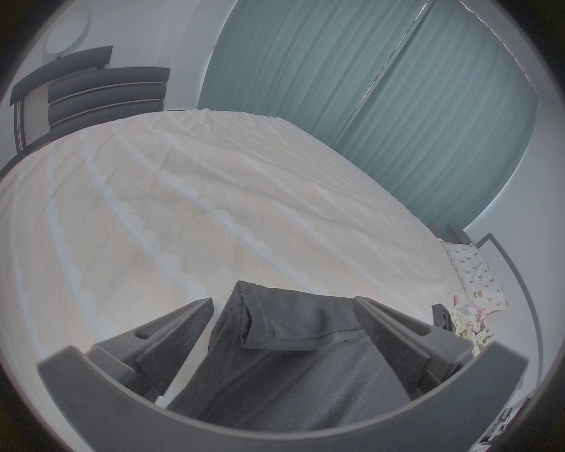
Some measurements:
- So which is further, the point at x=239, y=284 or the point at x=284, y=141?
= point at x=284, y=141
- Hey, which is nearer the camera, the point at x=278, y=273 or the point at x=274, y=236?
= point at x=278, y=273
- What depth would a depth sensor at the camera report for the point at x=337, y=330, in cm? Just the number.
= 12.1
